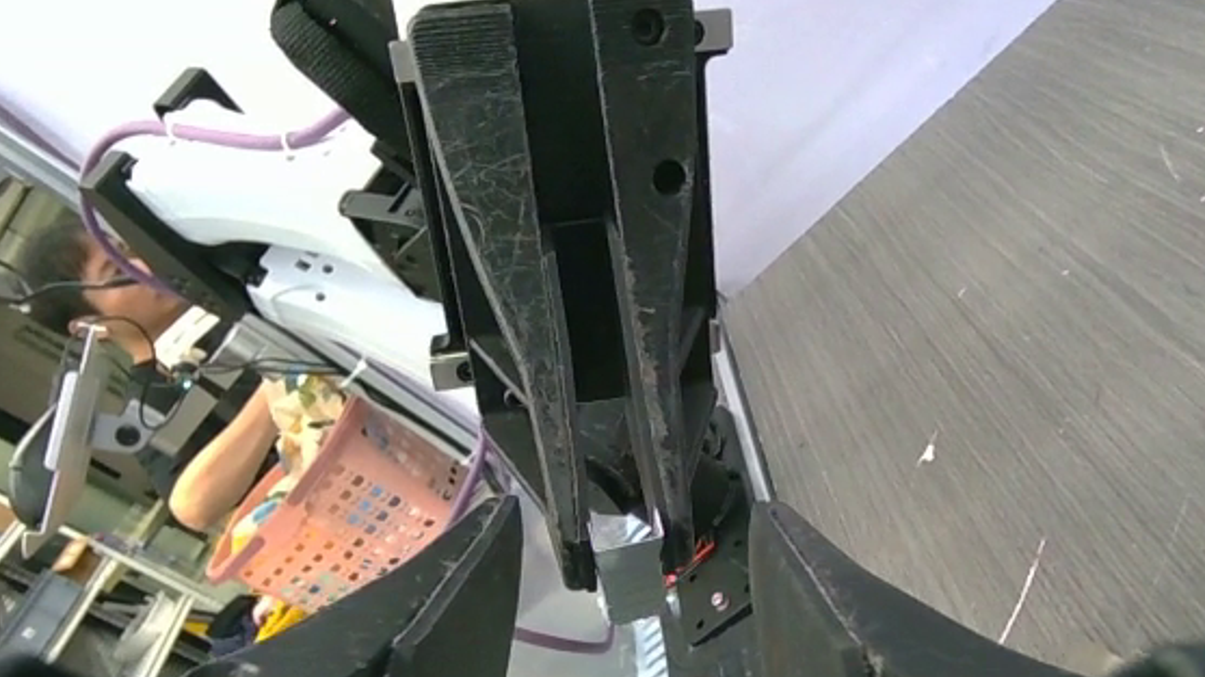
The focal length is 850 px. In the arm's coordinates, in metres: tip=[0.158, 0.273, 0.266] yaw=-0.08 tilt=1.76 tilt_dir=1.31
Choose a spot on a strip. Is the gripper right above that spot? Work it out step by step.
Strip: pixel (632, 572)
Going straight down, the gripper lands at: (672, 544)
Offset right in the picture ≈ -0.010 m
Offset up in the picture ≈ -0.001 m
Picture right, in the arm's axes = (cos(yaw), sin(yaw)) = (cos(-0.08), sin(-0.08)) = (0.997, -0.080)
Picture up, in the arm's axes = (-sin(yaw), cos(yaw)) = (0.080, 0.997)
Move = offset right · picture right + offset up · picture up = -0.010 · (0.997, -0.080) + (-0.001) · (0.080, 0.997) = (-0.010, 0.000) m
New position = tip + move = (0.158, 0.273) + (-0.010, 0.000) = (0.148, 0.273) m
Distance to move = √((-0.010)² + 0.000²) = 0.010 m
Lined up (within 0.02 m)? 0.010 < 0.02, so yes
